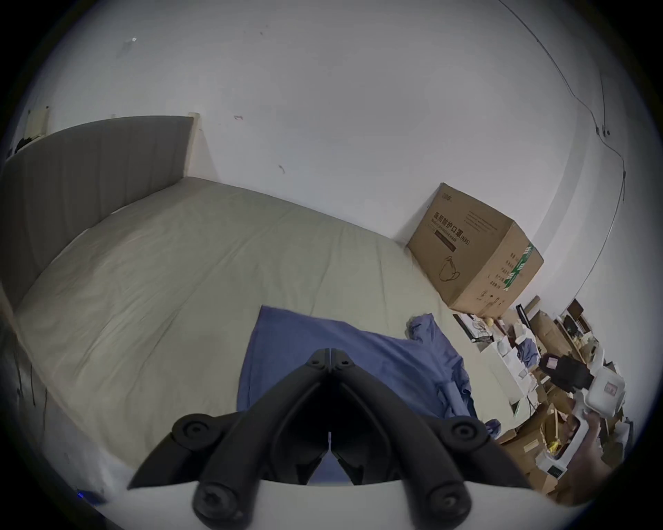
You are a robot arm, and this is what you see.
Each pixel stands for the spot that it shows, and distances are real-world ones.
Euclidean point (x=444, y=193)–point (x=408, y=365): 104.9 cm
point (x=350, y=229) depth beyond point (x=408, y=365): 64.9 cm
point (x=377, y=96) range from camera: 76.4 cm
